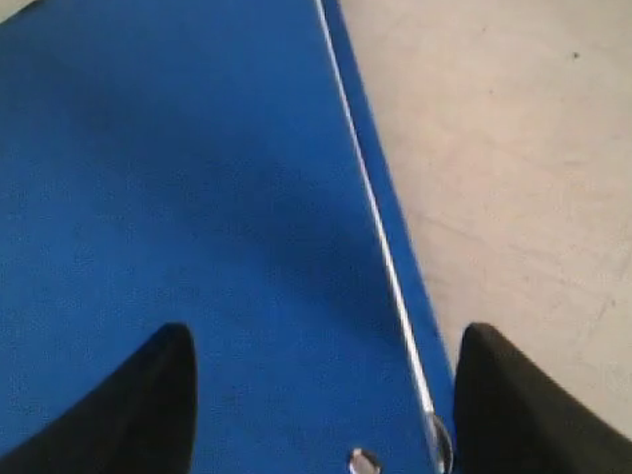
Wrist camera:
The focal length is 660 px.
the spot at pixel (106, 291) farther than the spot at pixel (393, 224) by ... 4.0 cm
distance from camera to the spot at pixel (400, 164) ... 15.5 cm
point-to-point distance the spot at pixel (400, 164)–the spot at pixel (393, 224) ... 1.5 cm
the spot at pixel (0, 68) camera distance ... 20.3 cm
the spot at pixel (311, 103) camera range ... 14.7 cm
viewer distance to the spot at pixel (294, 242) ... 15.5 cm
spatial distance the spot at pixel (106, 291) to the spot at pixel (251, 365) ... 5.2 cm
